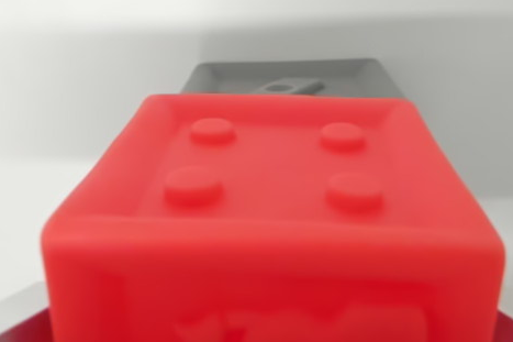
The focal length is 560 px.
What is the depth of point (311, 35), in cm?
16.3
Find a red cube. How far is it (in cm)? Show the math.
Position in the image: (246, 229)
Edge pixels: (44, 230), (493, 230)
Span in pixels = 493 − 44 = 449 px
Physical span ≈ 5.6 cm
Distance from the camera = focal length × physical span ÷ span in pixels = 560 × 5.6 ÷ 449 = 7.0 cm
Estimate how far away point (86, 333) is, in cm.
7.2
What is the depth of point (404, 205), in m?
0.075
